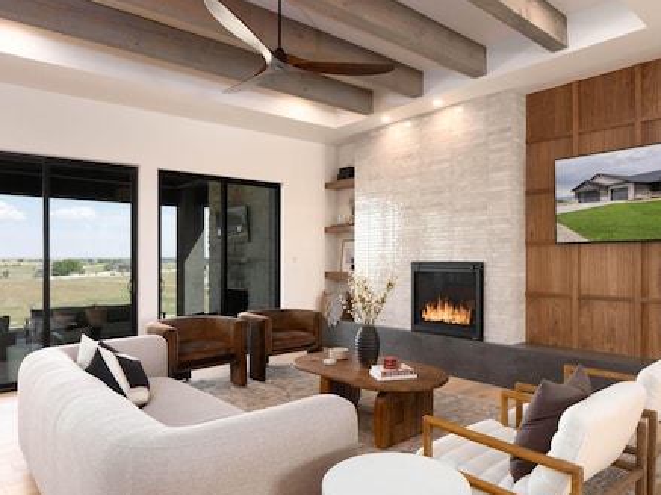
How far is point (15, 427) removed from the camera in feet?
11.9

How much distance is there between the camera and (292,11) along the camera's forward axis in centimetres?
396

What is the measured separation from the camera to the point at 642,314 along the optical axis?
4126 millimetres

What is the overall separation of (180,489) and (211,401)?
54.2 inches

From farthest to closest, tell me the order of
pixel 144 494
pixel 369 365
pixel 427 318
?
1. pixel 427 318
2. pixel 369 365
3. pixel 144 494

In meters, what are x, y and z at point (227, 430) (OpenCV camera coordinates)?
(-0.36, 0.64, 1.61)

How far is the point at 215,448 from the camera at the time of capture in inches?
60.8

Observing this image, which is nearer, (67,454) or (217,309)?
(67,454)

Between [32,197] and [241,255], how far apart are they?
250cm

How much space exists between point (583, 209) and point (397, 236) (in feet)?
7.22

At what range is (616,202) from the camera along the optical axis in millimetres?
4228

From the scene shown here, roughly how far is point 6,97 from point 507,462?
207 inches

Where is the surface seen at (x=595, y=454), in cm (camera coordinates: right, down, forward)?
(101, 80, 173)

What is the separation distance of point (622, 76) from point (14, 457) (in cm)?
574

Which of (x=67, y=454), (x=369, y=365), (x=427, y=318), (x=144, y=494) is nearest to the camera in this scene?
(x=144, y=494)

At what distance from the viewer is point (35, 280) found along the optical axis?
190 inches

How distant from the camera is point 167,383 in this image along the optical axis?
3.23 m

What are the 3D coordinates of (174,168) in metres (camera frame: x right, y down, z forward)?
(-1.87, -0.93, 5.63)

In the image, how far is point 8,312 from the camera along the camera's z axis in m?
4.69

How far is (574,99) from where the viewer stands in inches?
181

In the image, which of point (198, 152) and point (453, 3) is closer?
point (453, 3)

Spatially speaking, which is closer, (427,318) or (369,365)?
(369,365)

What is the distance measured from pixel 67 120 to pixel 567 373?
5.18 metres
